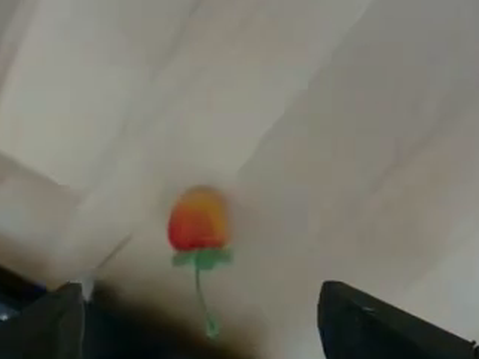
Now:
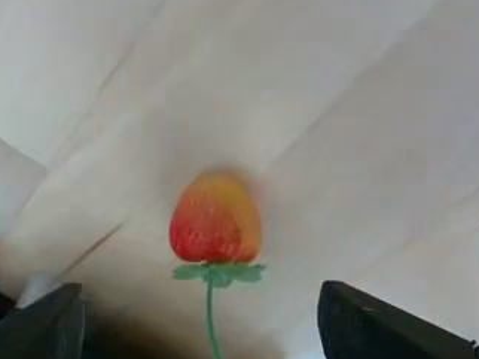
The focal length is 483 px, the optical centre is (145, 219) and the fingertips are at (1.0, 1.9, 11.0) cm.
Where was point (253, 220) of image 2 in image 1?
[223, 219]
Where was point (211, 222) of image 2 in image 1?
[194, 223]
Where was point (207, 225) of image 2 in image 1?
[192, 225]
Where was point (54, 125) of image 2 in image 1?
[84, 167]
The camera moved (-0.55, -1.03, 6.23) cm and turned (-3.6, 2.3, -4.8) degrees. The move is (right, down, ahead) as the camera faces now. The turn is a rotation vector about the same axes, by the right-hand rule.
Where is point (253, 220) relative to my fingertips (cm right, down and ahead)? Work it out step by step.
Same point in image 1: (223, 219)
Lens distortion: small
Without the rotation = (223, 219) rotated by (3.6, -2.3, 4.8) degrees = (204, 194)
Shift in x = 204 - 253 = -49 px
Pixels from centre = 204 - 145 = 59 px
Depth = (focal length · move right - pixels from centre · move ahead) / shift = (483 · (-0.55) - 59 · 6.23) / (-49) = (-265.65 - 367.57) / (-49) = -633.22 / (-49) = 12.9 cm
Right of the camera = (x - centre x) · depth / focal length = (253 - 145) · 12.9 / 483 = 2.9 cm
Down from the camera = (y - centre y) · depth / focal length = (220 - 219) · 12.9 / 483 = 0.0 cm
Offset = (right, down, depth) - fingertips = (2.9, 0.0, 12.9) - (1.0, 1.9, 11.0) = (1.9, -1.9, 1.9) cm
Between the fingers? no
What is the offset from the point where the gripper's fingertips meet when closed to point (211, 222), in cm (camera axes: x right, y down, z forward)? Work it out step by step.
Same point in image 1: (194, 223)
Lens distortion: small
Without the rotation = (194, 223) rotated by (3.6, -2.3, 4.8) degrees = (175, 196)
Shift in x = 175 - 211 = -36 px
Pixels from centre = 175 - 145 = 30 px
Depth = (focal length · move right - pixels from centre · move ahead) / shift = (483 · (-0.55) - 30 · 6.23) / (-36) = (-265.65 - 186.9) / (-36) = -452.55 / (-36) = 12.6 cm
Right of the camera = (x - centre x) · depth / focal length = (211 - 145) · 12.6 / 483 = 1.7 cm
Down from the camera = (y - centre y) · depth / focal length = (222 - 219) · 12.6 / 483 = 0.1 cm
Offset = (right, down, depth) - fingertips = (1.7, 0.1, 12.6) - (1.0, 1.9, 11.0) = (0.7, -1.8, 1.6) cm
Between the fingers? no
